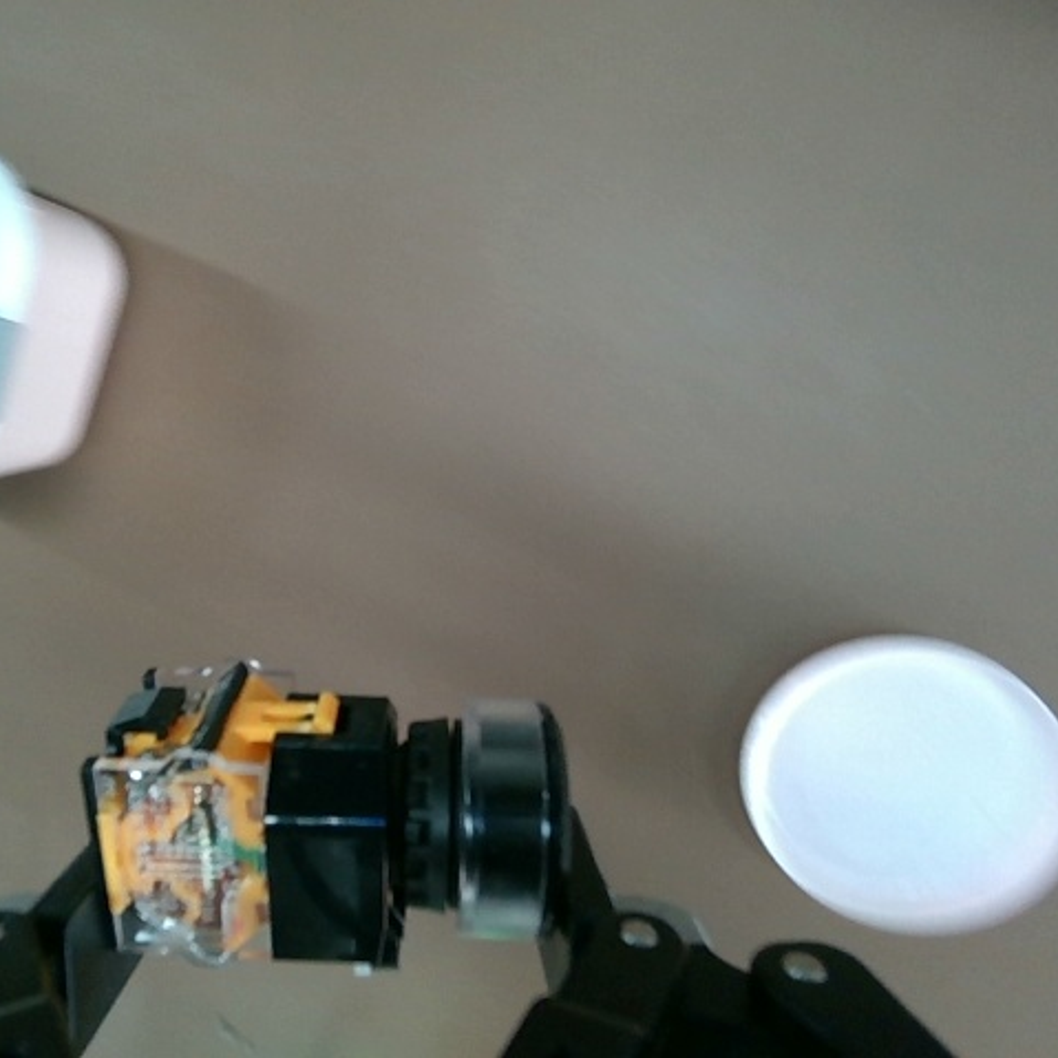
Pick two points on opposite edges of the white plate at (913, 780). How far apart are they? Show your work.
True size ~ 18.4 cm
Edge pixels: (850, 914), (980, 653)
Size in pixels = sqrt((980 - 850)**2 + (914 - 653)**2) = 292 px
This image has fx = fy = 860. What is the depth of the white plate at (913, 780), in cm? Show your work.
Distance = focal length * true size / size in pixels = 860 * 18.4 / 292 = 54.2 cm
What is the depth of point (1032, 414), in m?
0.491
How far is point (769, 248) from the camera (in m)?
0.519
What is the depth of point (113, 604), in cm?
68.5
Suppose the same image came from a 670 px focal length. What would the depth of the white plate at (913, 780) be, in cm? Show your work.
Distance = focal length * true size / size in pixels = 670 * 18.4 / 292 = 42.2 cm
